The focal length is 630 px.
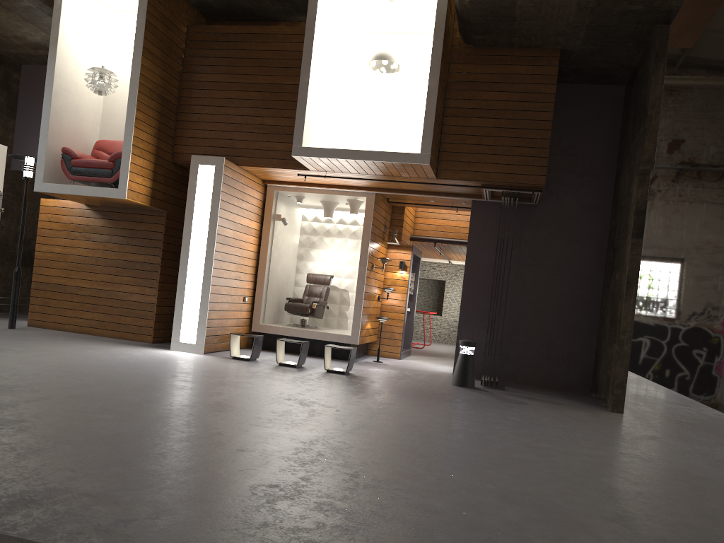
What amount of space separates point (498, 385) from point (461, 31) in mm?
5387

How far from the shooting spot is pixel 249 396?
6.45 meters

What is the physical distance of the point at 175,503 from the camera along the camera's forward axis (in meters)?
3.16

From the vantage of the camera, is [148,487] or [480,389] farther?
[480,389]

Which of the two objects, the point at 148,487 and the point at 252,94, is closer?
the point at 148,487

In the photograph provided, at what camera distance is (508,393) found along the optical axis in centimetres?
911

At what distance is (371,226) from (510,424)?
5.37 m

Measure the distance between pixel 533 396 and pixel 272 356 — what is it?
4.27 meters

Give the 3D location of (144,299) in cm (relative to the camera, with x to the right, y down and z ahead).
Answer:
(-365, -6, 1052)

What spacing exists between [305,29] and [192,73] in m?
2.04

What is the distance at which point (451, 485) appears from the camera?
4.03 metres

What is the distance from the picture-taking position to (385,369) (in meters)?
10.5

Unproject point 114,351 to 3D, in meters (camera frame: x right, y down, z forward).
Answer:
(-3.54, 0.69, 8.96)

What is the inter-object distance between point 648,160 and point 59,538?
312 inches

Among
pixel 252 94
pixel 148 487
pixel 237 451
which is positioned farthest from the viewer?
pixel 252 94

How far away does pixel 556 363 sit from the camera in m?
10.4

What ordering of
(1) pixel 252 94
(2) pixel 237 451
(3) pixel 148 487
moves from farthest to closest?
1. (1) pixel 252 94
2. (2) pixel 237 451
3. (3) pixel 148 487

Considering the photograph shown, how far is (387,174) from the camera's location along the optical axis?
31.3 feet

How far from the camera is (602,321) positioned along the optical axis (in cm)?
987

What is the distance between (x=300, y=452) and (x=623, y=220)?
664 centimetres

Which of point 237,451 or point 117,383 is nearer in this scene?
point 237,451

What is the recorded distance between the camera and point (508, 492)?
402cm

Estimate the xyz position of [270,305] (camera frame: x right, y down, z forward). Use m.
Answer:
(-1.73, 0.06, 11.83)
